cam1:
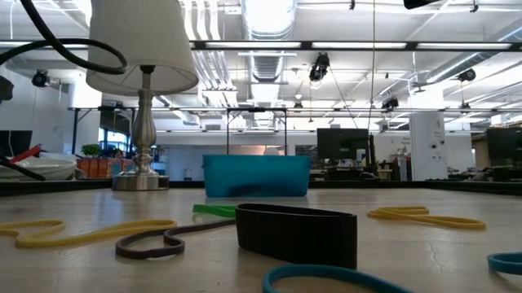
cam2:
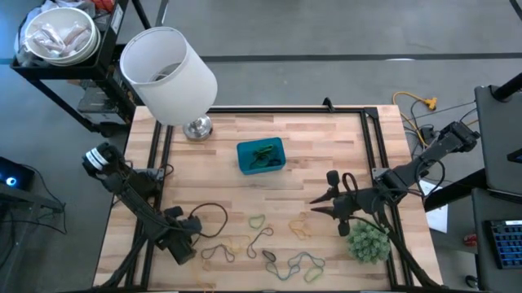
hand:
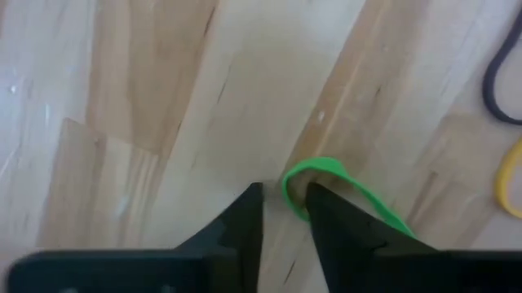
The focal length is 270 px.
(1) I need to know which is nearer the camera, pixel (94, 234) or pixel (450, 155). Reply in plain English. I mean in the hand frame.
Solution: Comparing pixel (94, 234) with pixel (450, 155), the nearer to the camera is pixel (450, 155).
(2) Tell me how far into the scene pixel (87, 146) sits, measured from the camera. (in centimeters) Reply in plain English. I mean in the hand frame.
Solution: From the lens, pixel (87, 146) is about 9.5 centimetres away.
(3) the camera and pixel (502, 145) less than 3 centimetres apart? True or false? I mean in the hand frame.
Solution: False.
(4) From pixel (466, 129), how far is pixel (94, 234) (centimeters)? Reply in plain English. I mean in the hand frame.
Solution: Measured in 3D, the distance from pixel (466, 129) to pixel (94, 234) is 14.1 centimetres.
